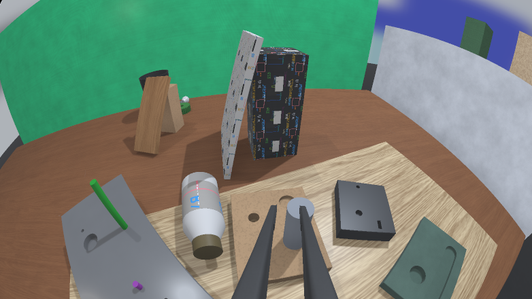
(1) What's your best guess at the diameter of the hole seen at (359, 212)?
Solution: About 0.4 in.
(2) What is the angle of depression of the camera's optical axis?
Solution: About 36 degrees.
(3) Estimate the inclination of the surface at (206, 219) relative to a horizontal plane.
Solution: About 33 degrees.
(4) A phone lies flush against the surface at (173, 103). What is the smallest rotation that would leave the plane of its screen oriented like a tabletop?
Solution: About 89 degrees.
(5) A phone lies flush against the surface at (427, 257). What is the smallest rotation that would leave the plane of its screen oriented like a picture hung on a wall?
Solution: About 90 degrees.
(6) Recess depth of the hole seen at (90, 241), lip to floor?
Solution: About 0.3 in.
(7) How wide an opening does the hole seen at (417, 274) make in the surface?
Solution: About 0.9 in.
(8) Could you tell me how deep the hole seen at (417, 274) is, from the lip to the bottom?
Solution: About 0.3 in.
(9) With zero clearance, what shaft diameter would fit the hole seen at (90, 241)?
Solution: About 0.8 in.
